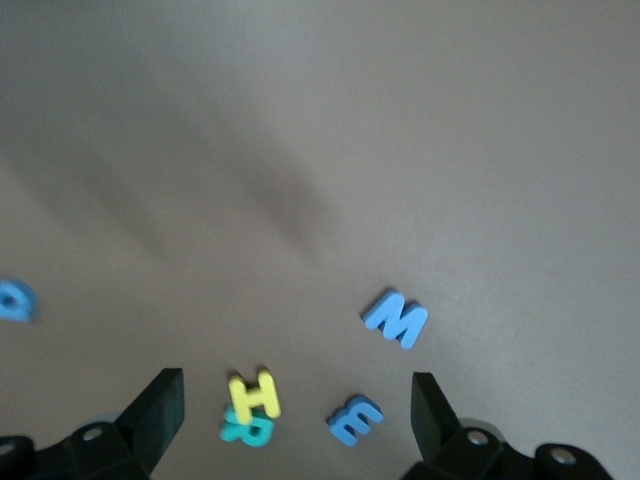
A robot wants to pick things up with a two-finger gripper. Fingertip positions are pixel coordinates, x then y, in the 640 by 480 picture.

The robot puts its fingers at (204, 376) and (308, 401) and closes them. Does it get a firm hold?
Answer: Yes

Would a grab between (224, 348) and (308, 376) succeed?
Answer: No

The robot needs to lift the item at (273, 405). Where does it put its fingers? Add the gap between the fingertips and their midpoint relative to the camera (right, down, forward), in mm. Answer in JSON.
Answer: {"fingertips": [[212, 389], [295, 411]], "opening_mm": 62, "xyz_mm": [-50, 113, 278]}

